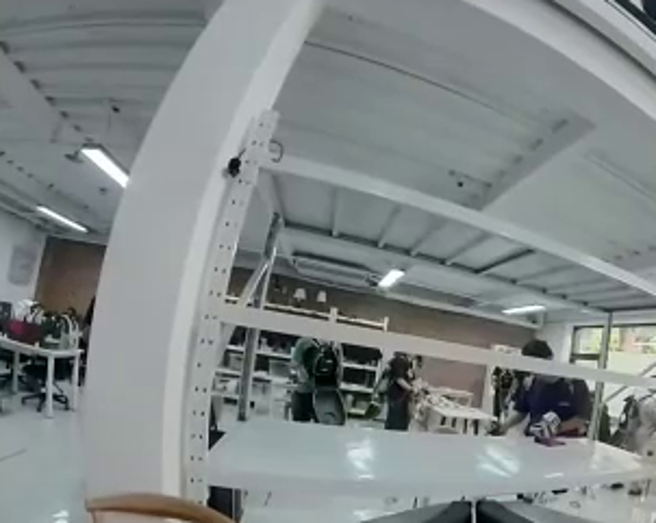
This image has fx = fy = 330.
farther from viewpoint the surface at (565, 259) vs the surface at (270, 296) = surface at (270, 296)
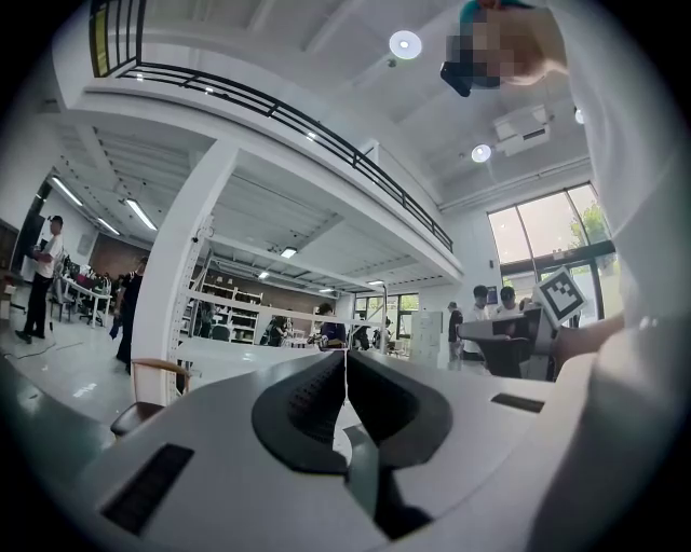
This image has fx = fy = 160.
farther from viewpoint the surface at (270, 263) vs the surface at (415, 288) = surface at (415, 288)
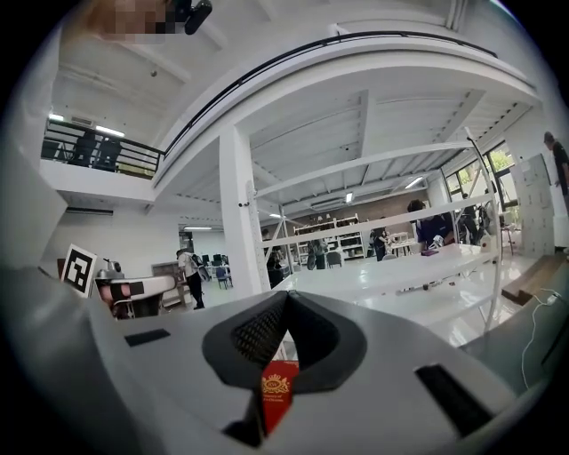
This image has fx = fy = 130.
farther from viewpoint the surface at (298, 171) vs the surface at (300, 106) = surface at (298, 171)
